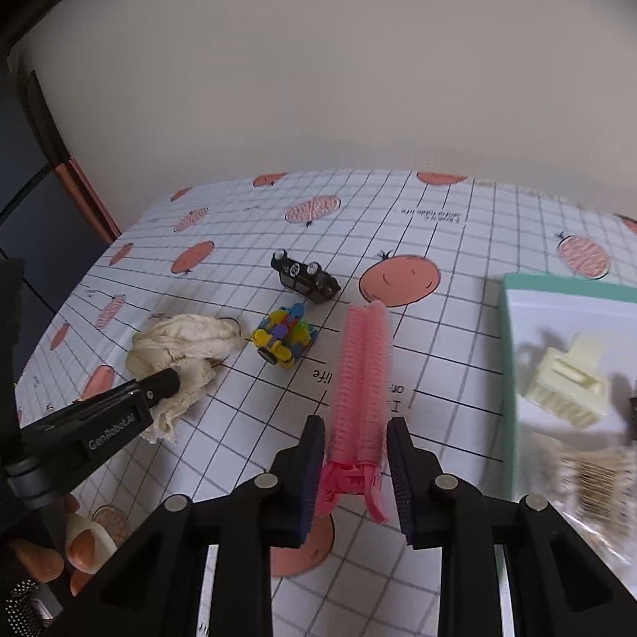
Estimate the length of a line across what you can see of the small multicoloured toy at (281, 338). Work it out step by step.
Physical size ≈ 4.0 cm
Edge pixels: (263, 358), (302, 317)
Size in the image = √((302 - 263)² + (358 - 317)²) = 57 px
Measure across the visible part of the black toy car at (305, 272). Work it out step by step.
Physical size ≈ 2.8 cm
Edge pixels: (296, 291), (312, 261)
Size in the image = √((312 - 296)² + (291 - 261)²) = 34 px
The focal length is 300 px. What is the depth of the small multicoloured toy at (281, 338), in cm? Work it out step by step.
Distance from the camera = focal length × physical size / size in the image = 300 × 4.0 / 57 = 21.1 cm
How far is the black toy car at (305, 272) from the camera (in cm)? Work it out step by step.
Distance from the camera = focal length × physical size / size in the image = 300 × 2.8 / 34 = 24.7 cm
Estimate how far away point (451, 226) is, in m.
0.286
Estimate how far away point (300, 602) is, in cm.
13.0
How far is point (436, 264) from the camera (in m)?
0.258
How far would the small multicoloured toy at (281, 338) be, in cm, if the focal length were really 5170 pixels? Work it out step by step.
Distance from the camera = focal length × physical size / size in the image = 5170 × 4.0 / 57 = 362.8 cm
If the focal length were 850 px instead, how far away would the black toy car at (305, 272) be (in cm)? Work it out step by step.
Distance from the camera = focal length × physical size / size in the image = 850 × 2.8 / 34 = 70.0 cm
